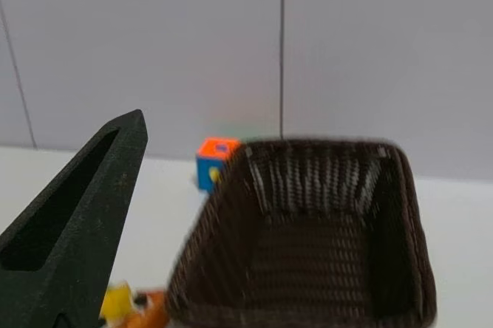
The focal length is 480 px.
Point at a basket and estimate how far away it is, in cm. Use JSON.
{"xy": [302, 291], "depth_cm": 49.1}
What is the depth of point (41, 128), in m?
0.761
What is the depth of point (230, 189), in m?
0.519
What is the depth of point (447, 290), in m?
0.507
